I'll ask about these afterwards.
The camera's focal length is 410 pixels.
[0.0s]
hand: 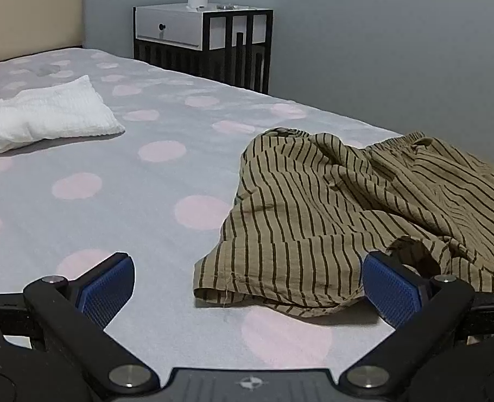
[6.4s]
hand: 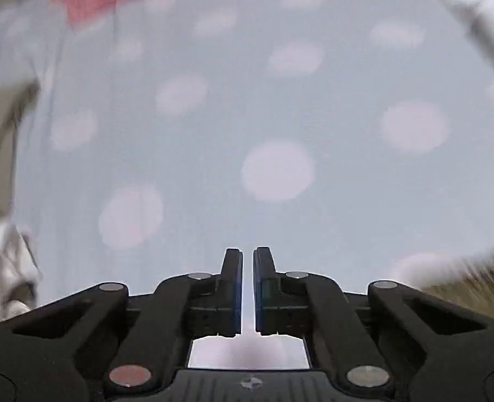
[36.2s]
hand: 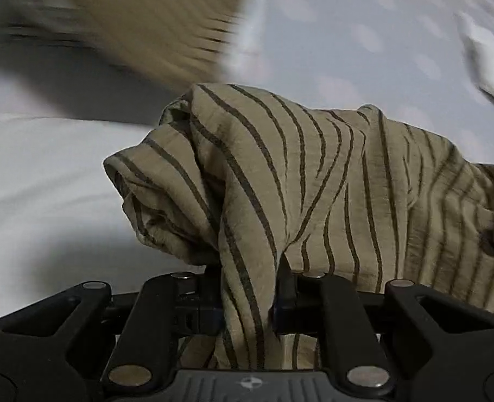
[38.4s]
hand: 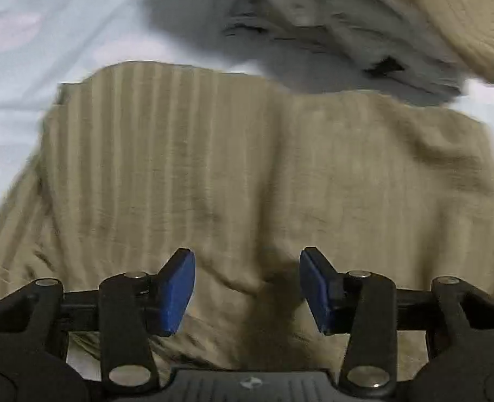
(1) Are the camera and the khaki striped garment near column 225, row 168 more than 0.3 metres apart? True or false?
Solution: False
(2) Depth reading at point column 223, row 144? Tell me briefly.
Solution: Estimated at 0.206 metres.
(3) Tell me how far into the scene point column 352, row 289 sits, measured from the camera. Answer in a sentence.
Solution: It's 0.106 metres away.
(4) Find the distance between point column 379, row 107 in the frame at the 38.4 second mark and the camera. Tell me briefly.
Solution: Looks like 0.243 metres.
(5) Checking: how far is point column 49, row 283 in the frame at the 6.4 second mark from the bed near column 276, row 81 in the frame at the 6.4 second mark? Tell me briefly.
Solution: Around 0.309 metres.
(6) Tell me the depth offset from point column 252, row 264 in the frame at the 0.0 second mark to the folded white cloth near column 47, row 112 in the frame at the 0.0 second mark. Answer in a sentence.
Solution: The folded white cloth near column 47, row 112 in the frame at the 0.0 second mark sits 0.265 metres further back.
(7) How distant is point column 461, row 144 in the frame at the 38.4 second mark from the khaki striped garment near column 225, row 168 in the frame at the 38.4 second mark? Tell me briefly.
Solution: Around 0.149 metres.
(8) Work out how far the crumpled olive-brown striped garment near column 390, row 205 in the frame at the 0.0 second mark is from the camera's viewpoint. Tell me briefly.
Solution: 0.429 metres.
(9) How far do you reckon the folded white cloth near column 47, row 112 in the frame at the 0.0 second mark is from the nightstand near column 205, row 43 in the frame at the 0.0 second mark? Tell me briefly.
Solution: Looks like 0.909 metres.
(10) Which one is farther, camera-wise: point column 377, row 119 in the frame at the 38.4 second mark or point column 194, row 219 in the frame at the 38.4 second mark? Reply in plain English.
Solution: Point column 377, row 119 in the frame at the 38.4 second mark, by depth.
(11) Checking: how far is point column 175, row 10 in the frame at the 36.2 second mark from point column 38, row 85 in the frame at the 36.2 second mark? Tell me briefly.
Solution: About 0.181 metres apart.
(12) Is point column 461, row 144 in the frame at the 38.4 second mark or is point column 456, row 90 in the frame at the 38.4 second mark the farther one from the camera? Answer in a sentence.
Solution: Point column 456, row 90 in the frame at the 38.4 second mark is farther.
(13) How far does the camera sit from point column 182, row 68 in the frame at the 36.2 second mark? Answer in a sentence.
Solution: It's roughly 0.292 metres from the lens.
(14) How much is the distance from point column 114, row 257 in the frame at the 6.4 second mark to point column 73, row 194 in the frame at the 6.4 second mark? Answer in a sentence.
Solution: It's about 0.099 metres.
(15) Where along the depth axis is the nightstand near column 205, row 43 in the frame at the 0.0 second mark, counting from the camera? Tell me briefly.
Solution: Roughly 1.381 metres.
